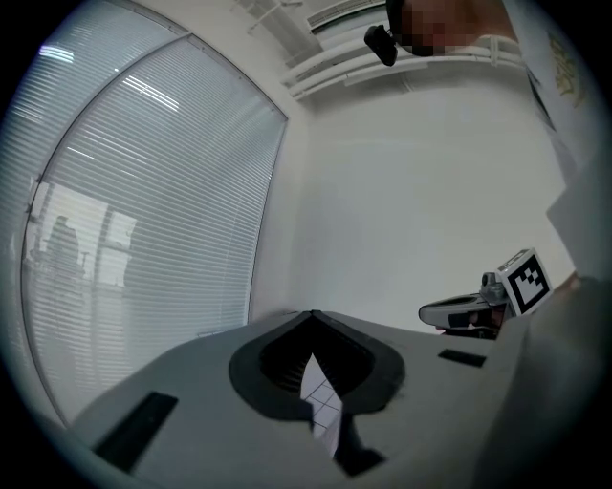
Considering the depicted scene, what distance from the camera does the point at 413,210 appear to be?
0.669 meters

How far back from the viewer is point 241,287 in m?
0.724

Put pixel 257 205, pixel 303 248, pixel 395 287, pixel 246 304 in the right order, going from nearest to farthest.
1. pixel 395 287
2. pixel 246 304
3. pixel 257 205
4. pixel 303 248

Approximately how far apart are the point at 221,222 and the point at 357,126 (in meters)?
1.295

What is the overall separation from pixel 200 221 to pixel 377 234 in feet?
2.924

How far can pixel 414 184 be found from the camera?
27.05 inches

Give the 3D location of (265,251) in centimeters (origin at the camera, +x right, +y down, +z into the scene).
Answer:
(-25.6, 4.8, 84.8)

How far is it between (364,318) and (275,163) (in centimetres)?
112.8

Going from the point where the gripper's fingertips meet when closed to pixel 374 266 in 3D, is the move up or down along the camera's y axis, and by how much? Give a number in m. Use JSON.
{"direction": "down", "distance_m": 0.070}

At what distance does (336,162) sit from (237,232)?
2.881 feet

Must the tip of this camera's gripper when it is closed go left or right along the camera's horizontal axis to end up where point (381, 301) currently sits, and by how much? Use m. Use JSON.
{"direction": "right", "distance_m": 0.363}

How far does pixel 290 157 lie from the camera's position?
105.6 cm

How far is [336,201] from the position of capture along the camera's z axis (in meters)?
0.942

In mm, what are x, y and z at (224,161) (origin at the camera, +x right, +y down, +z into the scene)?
(-440, -433, 638)

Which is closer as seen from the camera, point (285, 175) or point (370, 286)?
point (370, 286)

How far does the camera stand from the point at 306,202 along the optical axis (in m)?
1.082

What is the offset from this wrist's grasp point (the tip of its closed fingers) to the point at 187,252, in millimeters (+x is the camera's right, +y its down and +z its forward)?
(-520, -16, 403)

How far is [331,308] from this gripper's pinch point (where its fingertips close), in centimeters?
75.9

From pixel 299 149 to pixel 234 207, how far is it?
85.9 cm

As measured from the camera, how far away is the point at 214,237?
2.027ft

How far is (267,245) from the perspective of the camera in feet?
2.826

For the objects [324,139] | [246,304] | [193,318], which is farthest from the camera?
[324,139]

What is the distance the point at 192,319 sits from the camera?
495 millimetres

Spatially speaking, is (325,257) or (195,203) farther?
(325,257)

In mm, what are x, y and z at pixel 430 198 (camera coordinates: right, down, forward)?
(670, -250, 627)

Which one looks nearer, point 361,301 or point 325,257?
point 361,301

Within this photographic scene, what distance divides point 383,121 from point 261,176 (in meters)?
1.069
